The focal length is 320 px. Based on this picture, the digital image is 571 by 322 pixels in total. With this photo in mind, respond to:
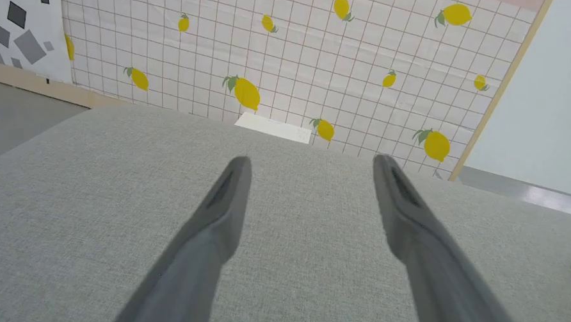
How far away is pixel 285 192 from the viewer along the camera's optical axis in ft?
1.096

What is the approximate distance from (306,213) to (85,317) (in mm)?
188

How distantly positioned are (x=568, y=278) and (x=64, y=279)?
44.4 centimetres

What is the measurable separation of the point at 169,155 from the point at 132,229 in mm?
116

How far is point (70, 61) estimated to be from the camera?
999 millimetres

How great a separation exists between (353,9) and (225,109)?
477mm

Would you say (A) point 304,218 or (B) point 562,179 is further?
(B) point 562,179

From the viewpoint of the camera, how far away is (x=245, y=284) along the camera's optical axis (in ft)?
0.770

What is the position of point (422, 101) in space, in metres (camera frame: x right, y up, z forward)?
(0.388, 0.171, 0.867)

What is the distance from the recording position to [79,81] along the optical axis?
40.70 inches

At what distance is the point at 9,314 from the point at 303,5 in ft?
2.668

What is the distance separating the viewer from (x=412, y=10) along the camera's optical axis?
758 millimetres

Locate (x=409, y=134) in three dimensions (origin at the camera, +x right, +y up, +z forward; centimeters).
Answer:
(37.2, 8.1, 92.5)

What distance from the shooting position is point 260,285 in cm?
23.7

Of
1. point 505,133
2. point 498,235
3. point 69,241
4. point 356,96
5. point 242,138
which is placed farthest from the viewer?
point 505,133

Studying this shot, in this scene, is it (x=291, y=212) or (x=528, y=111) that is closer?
(x=291, y=212)

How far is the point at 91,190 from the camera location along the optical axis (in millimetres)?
294

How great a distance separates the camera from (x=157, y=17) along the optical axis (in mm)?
878

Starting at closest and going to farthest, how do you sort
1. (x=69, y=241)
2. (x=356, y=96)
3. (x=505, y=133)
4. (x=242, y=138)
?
(x=69, y=241)
(x=242, y=138)
(x=356, y=96)
(x=505, y=133)

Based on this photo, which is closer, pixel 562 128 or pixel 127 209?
pixel 127 209

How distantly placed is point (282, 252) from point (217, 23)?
30.39 inches

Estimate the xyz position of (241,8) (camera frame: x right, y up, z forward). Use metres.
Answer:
(-0.118, 0.411, 0.825)

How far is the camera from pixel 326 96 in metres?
0.912
